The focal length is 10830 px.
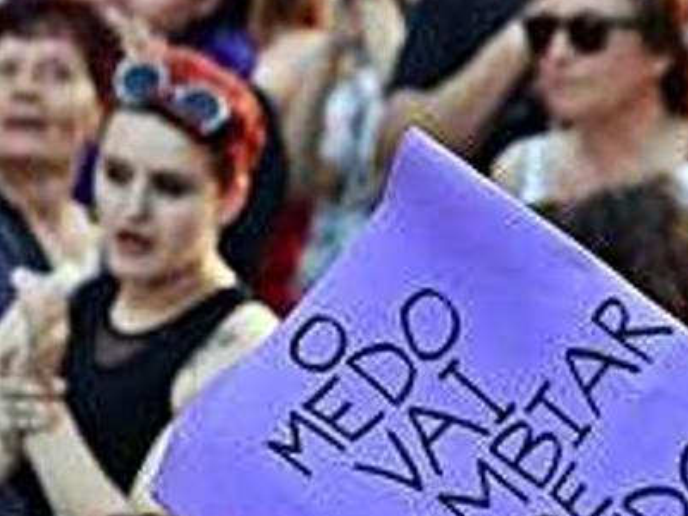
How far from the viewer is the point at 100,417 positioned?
18.1m

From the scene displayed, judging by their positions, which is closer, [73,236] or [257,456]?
[257,456]

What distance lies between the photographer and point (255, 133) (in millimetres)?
18785

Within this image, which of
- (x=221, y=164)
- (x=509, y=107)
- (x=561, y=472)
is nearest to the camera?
(x=561, y=472)

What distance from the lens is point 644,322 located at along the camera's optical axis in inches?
510

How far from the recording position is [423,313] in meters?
13.2

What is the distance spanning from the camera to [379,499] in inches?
515

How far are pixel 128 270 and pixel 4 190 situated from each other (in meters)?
2.33

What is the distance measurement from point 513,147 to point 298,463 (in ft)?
26.4

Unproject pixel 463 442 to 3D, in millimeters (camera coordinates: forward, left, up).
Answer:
(13115, -145, -224)

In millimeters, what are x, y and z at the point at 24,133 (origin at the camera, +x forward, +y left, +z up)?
(20448, 602, 235)

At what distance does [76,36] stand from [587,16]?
1021 mm

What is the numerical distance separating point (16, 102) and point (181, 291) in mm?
2237

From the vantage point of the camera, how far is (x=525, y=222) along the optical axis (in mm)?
13095

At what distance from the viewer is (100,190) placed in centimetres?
1861

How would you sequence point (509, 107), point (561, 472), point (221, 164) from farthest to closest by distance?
1. point (509, 107)
2. point (221, 164)
3. point (561, 472)

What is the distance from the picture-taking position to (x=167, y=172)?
1860 centimetres

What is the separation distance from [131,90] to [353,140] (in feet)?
14.6

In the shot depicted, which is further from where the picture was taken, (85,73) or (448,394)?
(85,73)

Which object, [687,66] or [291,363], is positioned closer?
[291,363]

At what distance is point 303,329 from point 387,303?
0.39 feet

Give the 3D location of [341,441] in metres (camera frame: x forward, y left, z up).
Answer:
(13.21, 0.00, -0.22)

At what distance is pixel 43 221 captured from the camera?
2061 cm
